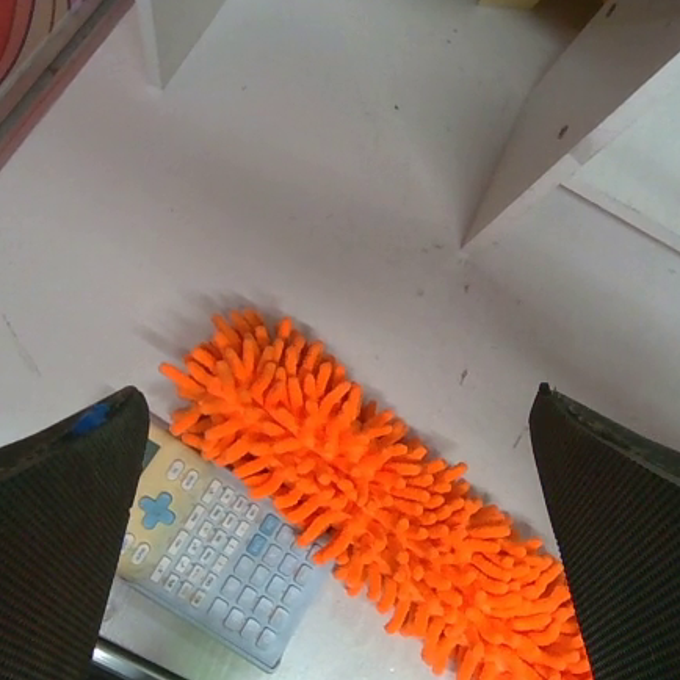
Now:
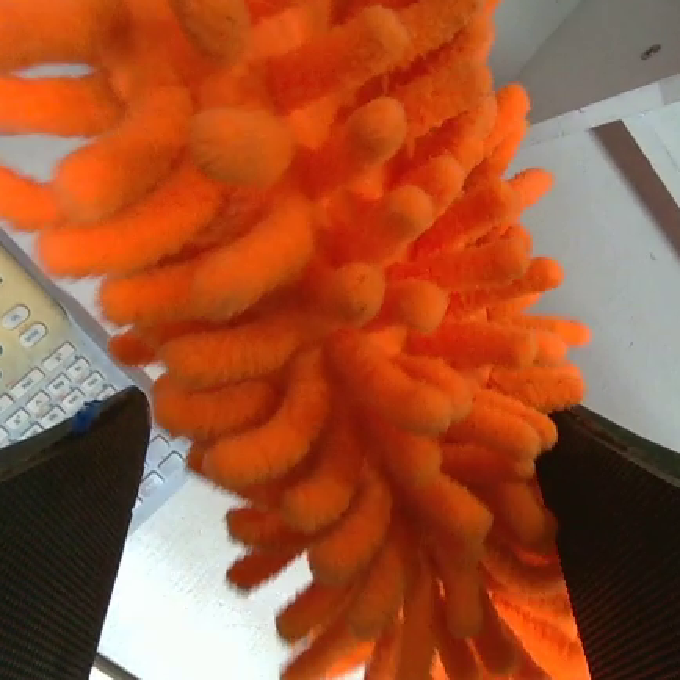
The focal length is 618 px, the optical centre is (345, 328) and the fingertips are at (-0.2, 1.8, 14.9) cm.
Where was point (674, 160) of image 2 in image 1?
[614, 197]
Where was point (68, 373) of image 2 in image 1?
[221, 502]
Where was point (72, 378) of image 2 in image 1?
[225, 504]
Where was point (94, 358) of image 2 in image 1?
[237, 485]
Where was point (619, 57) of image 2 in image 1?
[545, 142]
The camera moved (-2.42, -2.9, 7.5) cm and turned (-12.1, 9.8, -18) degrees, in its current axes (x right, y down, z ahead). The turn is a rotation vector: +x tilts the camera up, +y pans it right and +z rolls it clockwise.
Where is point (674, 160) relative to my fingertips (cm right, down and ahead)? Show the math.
Match in image 1: (614, 197)
Lens distortion: small
Without the rotation = (614, 197) rotated by (12.1, -9.8, 18) degrees = (554, 143)
Parallax in x = 554 - 674 = -120 px
Pixels from centre = 554 - 345 = 209 px
Depth = (focal length * move right - pixels from centre * move ahead) / parallax = (618 * (-2.42) - 209 * 7.5) / (-120) = (-1495.56 - 1567.5) / (-120) = -3063.06 / (-120) = 25.5 cm
Right of the camera: about 13.7 cm
Down from the camera: about -7.0 cm
Offset = (right, down, depth) - fingertips = (13.7, -7.0, 25.5) - (-0.2, 1.8, 14.9) = (13.9, -8.8, 10.6) cm
Between the fingers? no
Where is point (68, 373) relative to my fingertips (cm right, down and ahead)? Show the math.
Match in image 1: (221, 502)
Lens distortion: small
Without the rotation = (221, 502) rotated by (12.1, -9.8, 18) degrees = (83, 310)
Parallax in y = 310 - 373 = -63 px
Pixels from centre = 310 - 328 = -18 px
Depth = (focal length * move down - pixels from centre * move ahead) / parallax = (618 * (-2.9) - (-18) * 7.5) / (-63) = (-1792.2 - (-135)) / (-63) = -1657.2 / (-63) = 26.3 cm
Right of the camera = (x - centre x) * depth / focal length = (68 - 345) * 26.3 / 618 = -11.8 cm
Down from the camera = (y - centre y) * depth / focal length = (373 - 328) * 26.3 / 618 = 1.9 cm
Offset = (right, down, depth) - fingertips = (-11.8, 1.9, 26.3) - (-0.2, 1.8, 14.9) = (-11.6, 0.1, 11.4) cm
Between the fingers? no
